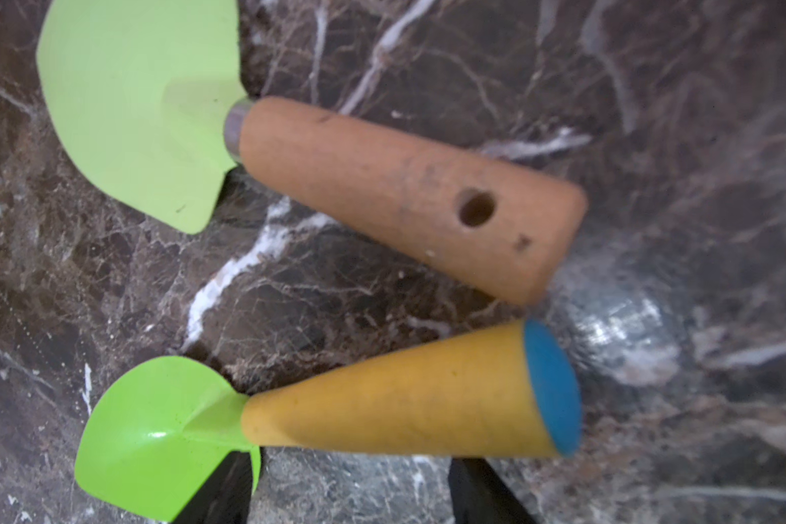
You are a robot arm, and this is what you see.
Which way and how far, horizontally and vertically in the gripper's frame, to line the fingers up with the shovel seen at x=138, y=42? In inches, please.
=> left 2.7, then up 4.0
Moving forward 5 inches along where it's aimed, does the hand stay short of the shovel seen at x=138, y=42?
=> no
